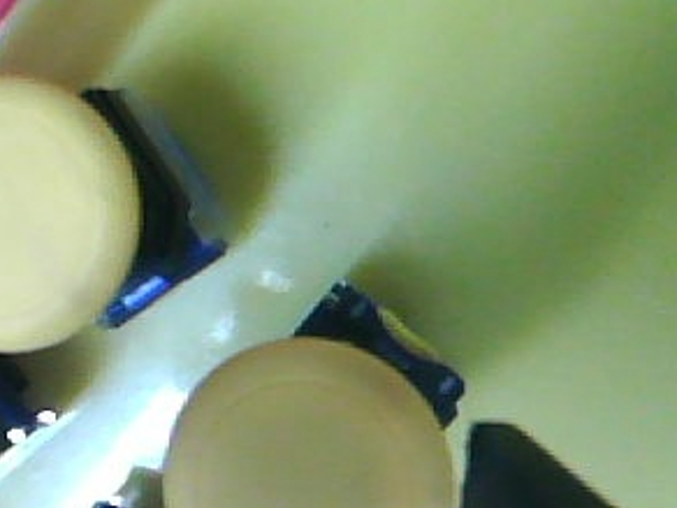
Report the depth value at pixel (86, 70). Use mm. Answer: 220 millimetres
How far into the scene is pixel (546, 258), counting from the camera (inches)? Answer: 8.6 inches
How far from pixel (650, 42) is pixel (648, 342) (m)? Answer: 0.055 metres
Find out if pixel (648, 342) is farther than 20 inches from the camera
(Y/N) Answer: N
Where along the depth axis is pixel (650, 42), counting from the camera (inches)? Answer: 8.5 inches
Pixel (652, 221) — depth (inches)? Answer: 8.5 inches
